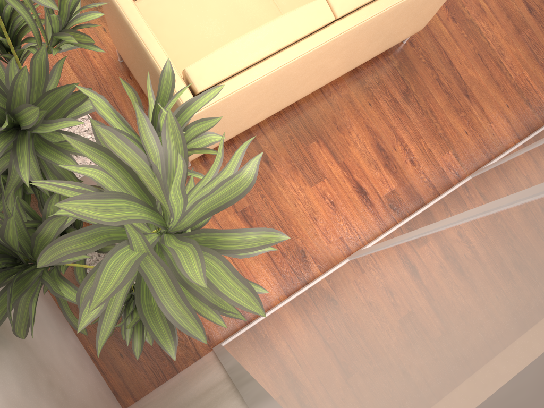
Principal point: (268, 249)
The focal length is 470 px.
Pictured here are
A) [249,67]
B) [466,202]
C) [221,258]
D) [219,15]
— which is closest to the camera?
[221,258]

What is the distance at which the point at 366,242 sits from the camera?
3034mm

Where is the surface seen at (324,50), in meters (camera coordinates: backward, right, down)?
(-2.35, 0.28, -1.00)

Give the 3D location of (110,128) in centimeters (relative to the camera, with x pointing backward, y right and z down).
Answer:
(-79, -27, -20)

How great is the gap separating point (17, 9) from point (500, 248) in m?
1.80

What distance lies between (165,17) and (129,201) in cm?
204

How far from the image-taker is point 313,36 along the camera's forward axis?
7.48 ft

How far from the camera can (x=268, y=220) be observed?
295 centimetres

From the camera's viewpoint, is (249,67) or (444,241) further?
(249,67)

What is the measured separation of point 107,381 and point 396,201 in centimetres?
211

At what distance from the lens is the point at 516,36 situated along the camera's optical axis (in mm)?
3436

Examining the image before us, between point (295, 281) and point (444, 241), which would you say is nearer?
point (444, 241)

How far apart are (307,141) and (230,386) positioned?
6.56 ft

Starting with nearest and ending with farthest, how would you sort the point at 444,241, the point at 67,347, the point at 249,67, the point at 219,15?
the point at 444,241 < the point at 249,67 < the point at 67,347 < the point at 219,15

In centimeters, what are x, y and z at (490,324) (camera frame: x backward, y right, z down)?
(-68, 32, 11)

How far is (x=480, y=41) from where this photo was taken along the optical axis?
3.38 metres

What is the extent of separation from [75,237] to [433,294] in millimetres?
866

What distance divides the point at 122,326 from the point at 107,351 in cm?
113

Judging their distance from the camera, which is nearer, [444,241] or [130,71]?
[444,241]

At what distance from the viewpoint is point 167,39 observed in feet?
8.41

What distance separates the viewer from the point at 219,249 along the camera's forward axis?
111 cm

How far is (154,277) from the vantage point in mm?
1037

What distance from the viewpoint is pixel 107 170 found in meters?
0.98
